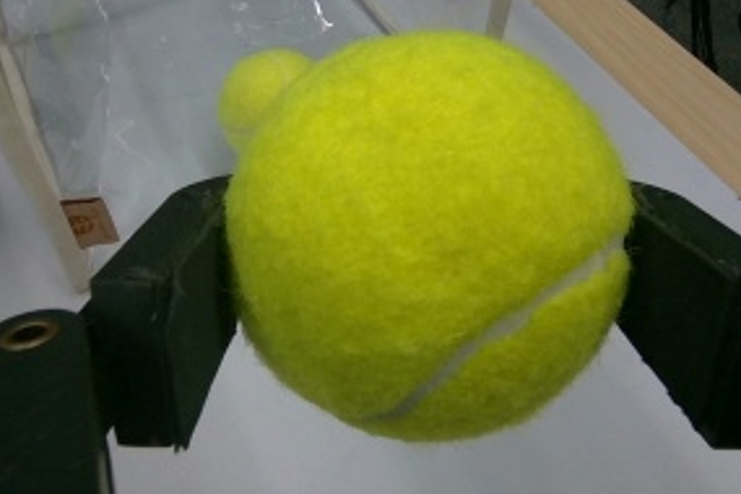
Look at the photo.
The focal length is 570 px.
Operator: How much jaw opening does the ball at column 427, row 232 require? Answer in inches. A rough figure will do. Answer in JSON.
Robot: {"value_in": 2}
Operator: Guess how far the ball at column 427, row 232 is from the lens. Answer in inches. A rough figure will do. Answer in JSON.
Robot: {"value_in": 3}
